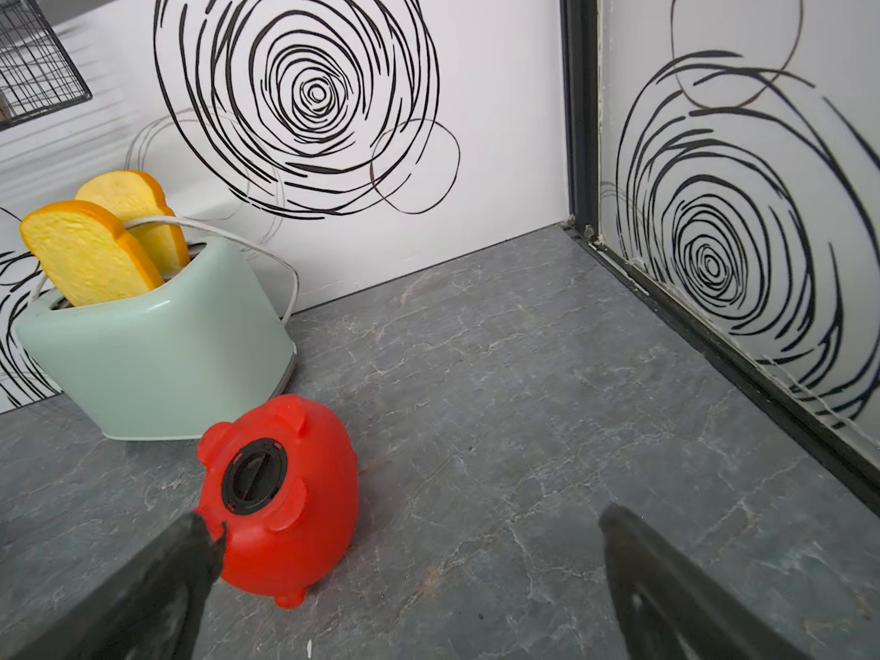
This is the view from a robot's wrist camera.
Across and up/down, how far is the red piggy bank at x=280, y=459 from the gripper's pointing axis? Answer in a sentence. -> It's 80 mm to the left and 108 mm down in the gripper's frame.
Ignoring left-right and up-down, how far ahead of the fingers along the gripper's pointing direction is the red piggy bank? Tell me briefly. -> 120 mm ahead.
